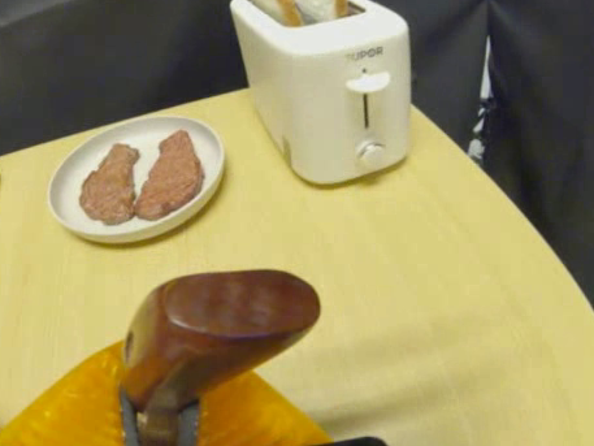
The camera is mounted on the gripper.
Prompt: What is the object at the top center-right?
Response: It is a white toaster.

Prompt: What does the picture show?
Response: A light wooden table holds a white toaster with bread in it and a plate with two pieces of meat, with a dark reddish-brown handle-like object and something shiny orange in the foreground.

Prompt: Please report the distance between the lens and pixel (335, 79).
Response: I'd say 32.8 cm.

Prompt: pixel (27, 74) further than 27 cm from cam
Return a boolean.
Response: True

